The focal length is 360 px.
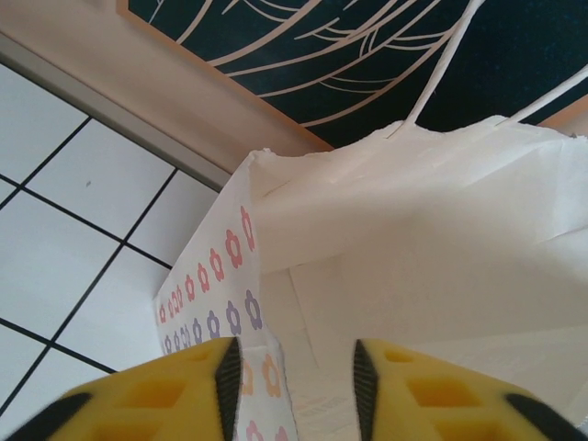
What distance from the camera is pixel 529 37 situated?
21.5 cm

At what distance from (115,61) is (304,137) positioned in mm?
201

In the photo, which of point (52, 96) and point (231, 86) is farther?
point (52, 96)

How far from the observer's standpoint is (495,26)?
0.217 m

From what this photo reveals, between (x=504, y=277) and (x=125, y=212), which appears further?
(x=125, y=212)

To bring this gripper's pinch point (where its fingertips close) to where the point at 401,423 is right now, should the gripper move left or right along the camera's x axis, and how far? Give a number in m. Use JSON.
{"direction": "right", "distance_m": 0.016}

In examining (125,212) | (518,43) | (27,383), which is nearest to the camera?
(518,43)

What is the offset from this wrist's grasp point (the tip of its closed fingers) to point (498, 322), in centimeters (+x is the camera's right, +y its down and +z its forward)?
(12.9, 2.9, 13.4)

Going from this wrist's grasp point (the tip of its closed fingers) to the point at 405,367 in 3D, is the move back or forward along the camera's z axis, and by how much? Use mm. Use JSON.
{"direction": "back", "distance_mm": 20}

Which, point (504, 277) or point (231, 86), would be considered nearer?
point (504, 277)

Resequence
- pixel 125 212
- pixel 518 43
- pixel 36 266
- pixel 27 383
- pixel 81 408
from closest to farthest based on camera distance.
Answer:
pixel 81 408
pixel 518 43
pixel 27 383
pixel 36 266
pixel 125 212

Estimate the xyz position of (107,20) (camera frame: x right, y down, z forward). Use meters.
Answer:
(-0.164, -0.179, 0.318)

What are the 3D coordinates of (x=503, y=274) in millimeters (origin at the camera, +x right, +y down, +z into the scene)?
(132, 32, 226)

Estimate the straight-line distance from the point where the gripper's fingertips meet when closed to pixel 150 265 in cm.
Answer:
28.5

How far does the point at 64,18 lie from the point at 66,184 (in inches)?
6.01

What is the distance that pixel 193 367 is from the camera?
0.243ft

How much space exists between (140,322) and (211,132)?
0.662 feet

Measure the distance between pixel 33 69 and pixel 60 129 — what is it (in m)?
0.074

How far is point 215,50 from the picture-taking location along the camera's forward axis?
11.94 inches

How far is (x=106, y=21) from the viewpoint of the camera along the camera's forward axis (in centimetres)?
31.9

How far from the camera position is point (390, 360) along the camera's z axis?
78mm

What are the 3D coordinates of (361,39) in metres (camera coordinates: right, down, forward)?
(0.048, -0.128, 0.252)

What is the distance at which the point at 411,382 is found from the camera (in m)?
0.069

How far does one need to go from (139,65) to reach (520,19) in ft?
1.029

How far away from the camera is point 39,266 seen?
30.5 cm

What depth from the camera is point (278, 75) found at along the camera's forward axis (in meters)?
0.300

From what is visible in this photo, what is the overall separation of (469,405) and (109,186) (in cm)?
36.5
